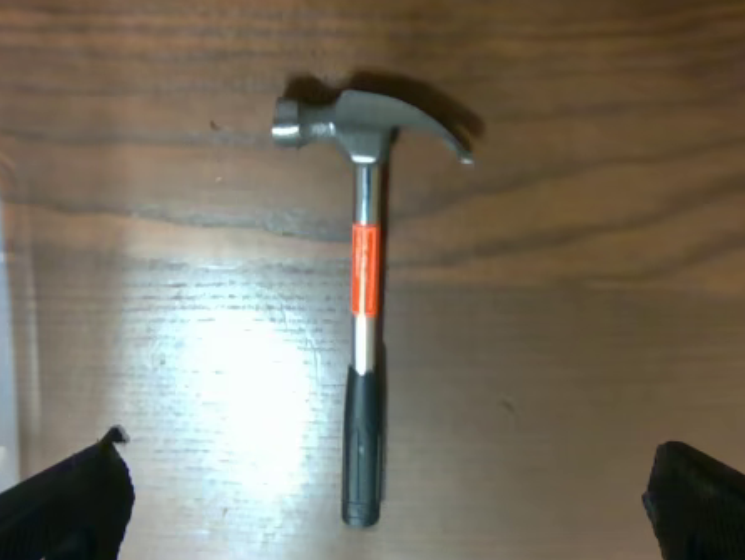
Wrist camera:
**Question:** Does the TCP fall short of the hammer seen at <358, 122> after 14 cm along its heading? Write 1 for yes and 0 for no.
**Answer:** 0

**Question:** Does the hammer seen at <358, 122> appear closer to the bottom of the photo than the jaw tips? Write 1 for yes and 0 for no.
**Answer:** 0

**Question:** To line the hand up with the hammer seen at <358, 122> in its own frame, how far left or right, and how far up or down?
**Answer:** left 0.9 cm, then up 4.7 cm

